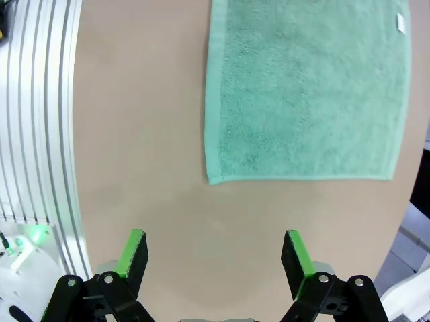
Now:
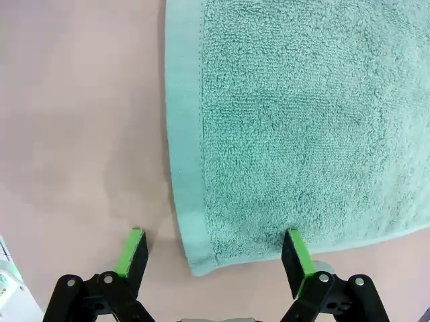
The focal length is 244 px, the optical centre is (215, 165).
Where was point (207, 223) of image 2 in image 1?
[219, 152]
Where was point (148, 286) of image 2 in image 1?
[181, 196]
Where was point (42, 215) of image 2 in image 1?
[123, 148]
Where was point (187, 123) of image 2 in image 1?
[214, 101]
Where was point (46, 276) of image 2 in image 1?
[107, 198]
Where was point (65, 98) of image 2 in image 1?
[154, 83]
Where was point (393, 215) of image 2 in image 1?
[322, 160]
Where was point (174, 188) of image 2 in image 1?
[205, 131]
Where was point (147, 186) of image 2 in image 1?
[192, 130]
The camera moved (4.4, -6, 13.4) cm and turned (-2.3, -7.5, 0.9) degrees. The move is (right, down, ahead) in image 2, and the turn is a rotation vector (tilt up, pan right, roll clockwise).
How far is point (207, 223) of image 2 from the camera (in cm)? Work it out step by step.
In image 1: (219, 152)
Lens distortion: small
Corrected for the turn = (219, 152) rotated by (2.3, 7.5, -0.9) degrees = (251, 142)
Disparity in y = 142 - 223 = -81 px
Pixels from centre = 142 - 165 = -23 px
Depth = (focal length × move down - pixels from centre × move ahead) / disparity = (244 × (-6) - (-23) × 13.4) / (-81) = (-1464 - (-308.2)) / (-81) = -1155.8 / (-81) = 14.3 cm
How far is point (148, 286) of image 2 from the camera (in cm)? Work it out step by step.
In image 1: (181, 196)
Lens distortion: too large to triangulate
Depth by eye ≈ 15.1 cm
